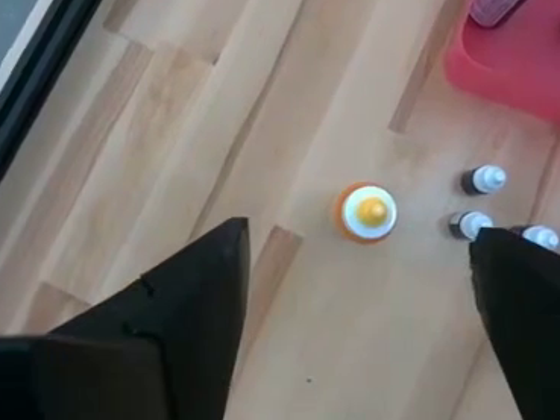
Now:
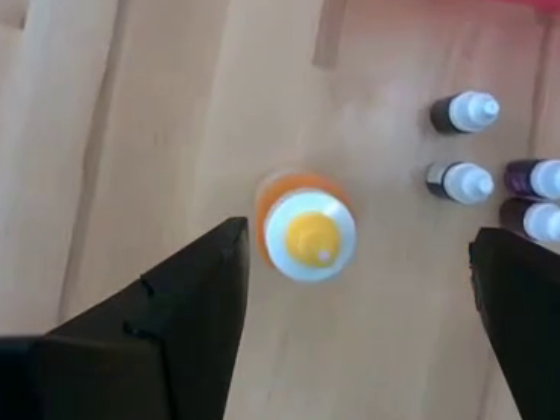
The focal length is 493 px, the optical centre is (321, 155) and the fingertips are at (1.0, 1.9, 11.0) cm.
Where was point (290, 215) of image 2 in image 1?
[361, 198]
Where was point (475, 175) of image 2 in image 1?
[480, 219]
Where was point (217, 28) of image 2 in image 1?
[332, 91]
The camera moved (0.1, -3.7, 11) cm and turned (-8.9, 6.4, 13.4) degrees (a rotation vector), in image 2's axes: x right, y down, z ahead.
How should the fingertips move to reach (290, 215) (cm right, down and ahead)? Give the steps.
Match in image 1: (361, 198)
Lens distortion: small
Corrected for the turn = (361, 198) rotated by (8.9, -6.4, -13.4) degrees = (306, 118)
Parallax in y = 118 - 215 = -97 px
Pixels from centre = 118 - 155 = -37 px
Depth = (focal length * move down - pixels from centre * move ahead) / parallax = (493 * (-3.7) - (-37) * 11) / (-97) = (-1824.1 - (-407)) / (-97) = -1417.1 / (-97) = 14.6 cm
Right of the camera = (x - centre x) * depth / focal length = (290 - 321) * 14.6 / 493 = -0.9 cm
Down from the camera = (y - centre y) * depth / focal length = (215 - 155) * 14.6 / 493 = 1.8 cm
Offset = (right, down, depth) - fingertips = (-0.9, 1.8, 14.6) - (1.0, 1.9, 11.0) = (-1.9, -0.1, 3.6) cm
Between the fingers? no
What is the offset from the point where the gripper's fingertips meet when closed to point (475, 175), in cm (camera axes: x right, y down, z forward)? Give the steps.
Match in image 1: (480, 219)
Lens distortion: small
Corrected for the turn = (480, 219) rotated by (8.9, -6.4, -13.4) degrees = (422, 111)
Parallax in y = 111 - 175 = -64 px
Pixels from centre = 111 - 155 = -44 px
Depth = (focal length * move down - pixels from centre * move ahead) / parallax = (493 * (-3.7) - (-44) * 11) / (-64) = (-1824.1 - (-484)) / (-64) = -1340.1 / (-64) = 20.9 cm
Right of the camera = (x - centre x) * depth / focal length = (475 - 321) * 20.9 / 493 = 6.5 cm
Down from the camera = (y - centre y) * depth / focal length = (175 - 155) * 20.9 / 493 = 0.8 cm
Offset = (right, down, depth) - fingertips = (6.5, 0.8, 20.9) - (1.0, 1.9, 11.0) = (5.5, -1.1, 9.9) cm
Between the fingers? no
